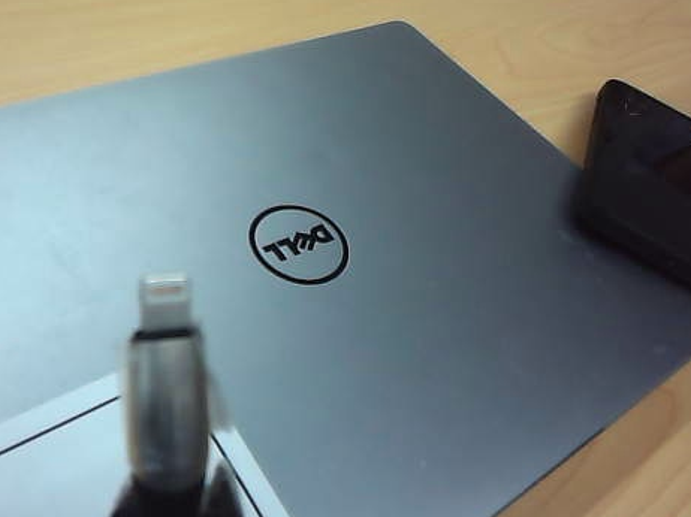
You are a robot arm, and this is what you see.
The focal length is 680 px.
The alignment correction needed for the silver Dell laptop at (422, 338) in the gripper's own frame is 0.07 m right and 0.08 m down.
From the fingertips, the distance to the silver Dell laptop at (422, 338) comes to 0.17 m.
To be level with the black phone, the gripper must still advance 0.25 m.
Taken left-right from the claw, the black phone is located 0.21 m right.
